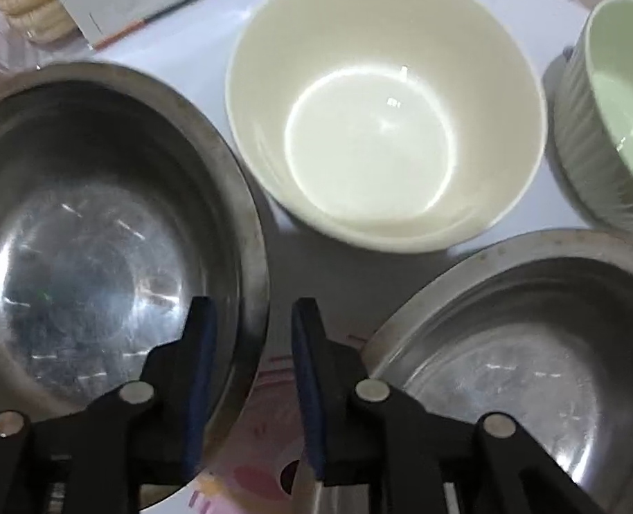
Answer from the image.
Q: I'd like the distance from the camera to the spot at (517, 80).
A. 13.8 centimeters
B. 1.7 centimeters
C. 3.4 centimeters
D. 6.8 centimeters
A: A
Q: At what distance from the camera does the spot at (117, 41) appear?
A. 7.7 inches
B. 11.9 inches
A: A
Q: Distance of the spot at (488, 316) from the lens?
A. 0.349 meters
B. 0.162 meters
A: B
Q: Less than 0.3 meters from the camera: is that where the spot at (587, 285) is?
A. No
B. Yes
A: B
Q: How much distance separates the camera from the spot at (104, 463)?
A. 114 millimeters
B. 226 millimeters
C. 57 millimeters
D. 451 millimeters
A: C
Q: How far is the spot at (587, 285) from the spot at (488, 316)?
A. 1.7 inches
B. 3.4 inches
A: A
